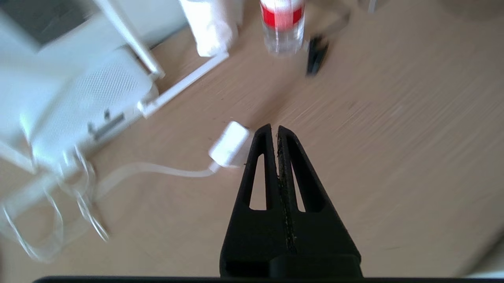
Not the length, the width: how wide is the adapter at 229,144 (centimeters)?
3.4 centimetres
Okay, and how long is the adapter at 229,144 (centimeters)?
6.0 centimetres
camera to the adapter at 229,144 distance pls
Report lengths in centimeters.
33.0 centimetres
